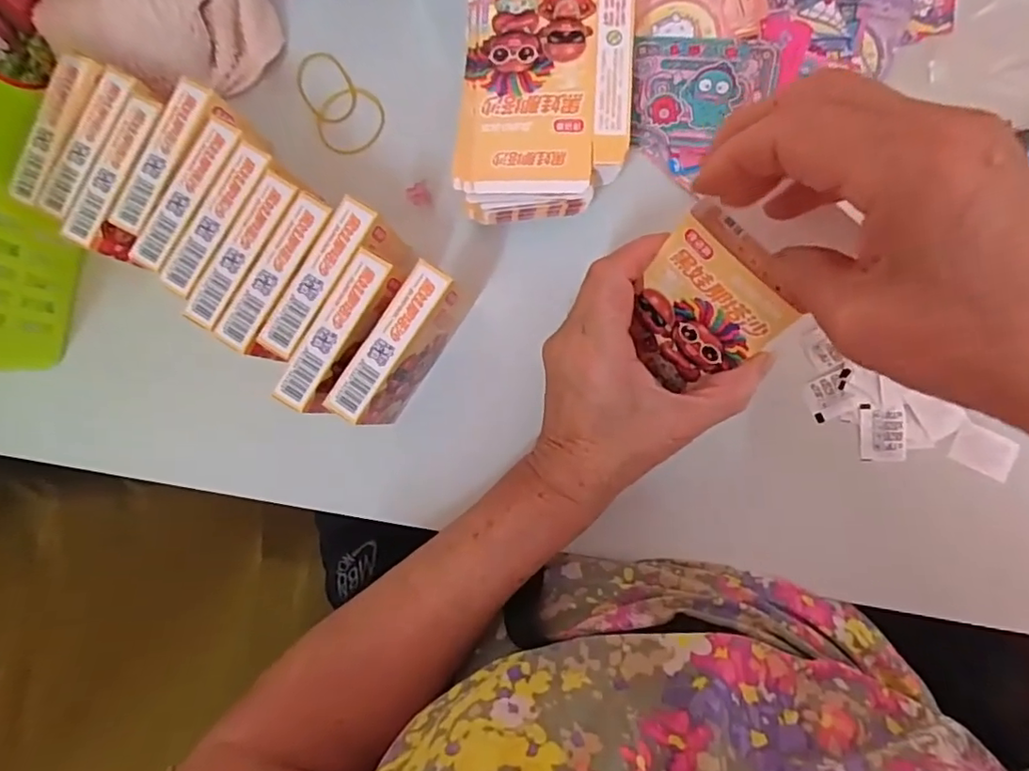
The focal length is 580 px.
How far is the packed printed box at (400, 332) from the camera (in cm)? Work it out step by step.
Edge pixels: (449, 276), (351, 422)
True size ≈ 9.8 cm
Size in pixels = sqrt((449 - 351)^2 + (422 - 276)^2) = 176 px
Distance from the camera = focal length * true size / size in pixels = 580 * 9.8 / 176 = 32.3 cm
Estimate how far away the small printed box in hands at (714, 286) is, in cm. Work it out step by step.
Edge pixels: (639, 359), (766, 251)
True size ≈ 8.1 cm
Size in pixels = sqrt((766 - 639)^2 + (359 - 251)^2) = 167 px
Distance from the camera = focal length * true size / size in pixels = 580 * 8.1 / 167 = 28.1 cm
